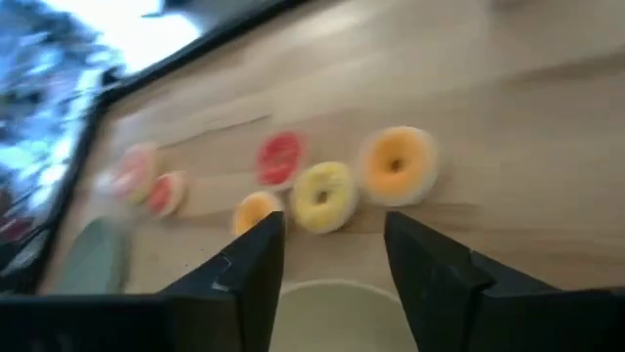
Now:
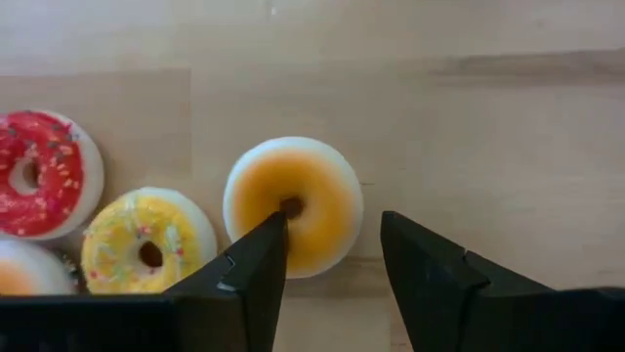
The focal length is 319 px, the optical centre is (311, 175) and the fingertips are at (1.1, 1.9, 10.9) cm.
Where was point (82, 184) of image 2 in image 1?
[300, 160]
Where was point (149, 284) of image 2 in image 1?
[321, 208]
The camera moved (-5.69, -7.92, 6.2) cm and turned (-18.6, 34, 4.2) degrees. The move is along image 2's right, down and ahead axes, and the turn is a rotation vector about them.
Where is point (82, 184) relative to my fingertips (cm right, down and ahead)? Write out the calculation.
In image 1: (300, 160)
Lens distortion: small
With the camera's turn undone = (300, 160) rotated by (18.6, -34, -4.2) degrees = (60, 39)
Shift in y = 39 - 184 = -145 px
Pixels from centre = 39 - 175 = -136 px
Depth = (focal length * move down - pixels from centre * move ahead) / shift = (319 * (-7.92) - (-136) * 6.2) / (-145) = (-2526.48 - (-843.2)) / (-145) = -1683.28 / (-145) = 11.6 cm
Right of the camera = (x - centre x) * depth / focal length = (82 - 311) * 11.6 / 319 = -8.3 cm
Down from the camera = (y - centre y) * depth / focal length = (184 - 175) * 11.6 / 319 = 0.3 cm
Offset = (right, down, depth) - fingertips = (-8.3, 0.3, 11.6) - (1.1, 1.9, 10.9) = (-9.4, -1.6, 0.7) cm
Between the fingers? no
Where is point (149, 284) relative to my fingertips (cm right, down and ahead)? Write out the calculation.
In image 1: (321, 208)
Lens distortion: small
With the camera's turn undone = (321, 208) rotated by (18.6, -34, -4.2) degrees = (105, 103)
Shift in y = 103 - 284 = -181 px
Pixels from centre = 103 - 175 = -72 px
Depth = (focal length * move down - pixels from centre * move ahead) / shift = (319 * (-7.92) - (-72) * 6.2) / (-181) = (-2526.48 - (-446.4)) / (-181) = -2080.08 / (-181) = 11.5 cm
Right of the camera = (x - centre x) * depth / focal length = (149 - 311) * 11.5 / 319 = -5.8 cm
Down from the camera = (y - centre y) * depth / focal length = (284 - 175) * 11.5 / 319 = 3.9 cm
Offset = (right, down, depth) - fingertips = (-5.8, 3.9, 11.5) - (1.1, 1.9, 10.9) = (-6.9, 2.0, 0.6) cm
Between the fingers? no
